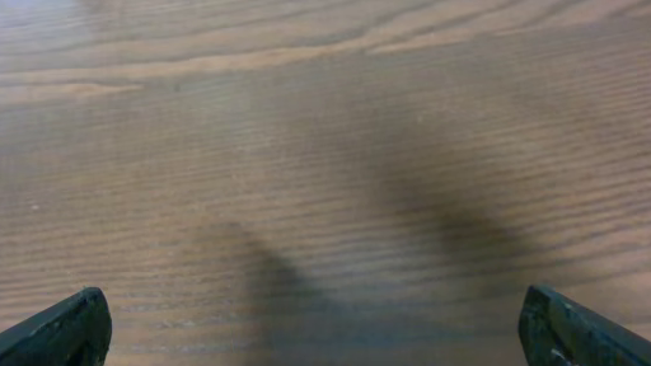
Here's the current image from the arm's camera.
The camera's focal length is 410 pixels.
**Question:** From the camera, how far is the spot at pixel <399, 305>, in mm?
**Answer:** 166 millimetres

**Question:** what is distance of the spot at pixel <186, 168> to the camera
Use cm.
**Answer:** 21.2 centimetres

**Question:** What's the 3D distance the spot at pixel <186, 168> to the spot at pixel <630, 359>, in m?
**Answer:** 0.191 metres

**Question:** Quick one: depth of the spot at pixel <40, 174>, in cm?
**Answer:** 21.8 centimetres

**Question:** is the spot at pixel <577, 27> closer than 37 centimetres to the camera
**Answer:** yes

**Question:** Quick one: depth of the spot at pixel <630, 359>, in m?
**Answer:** 0.067 metres

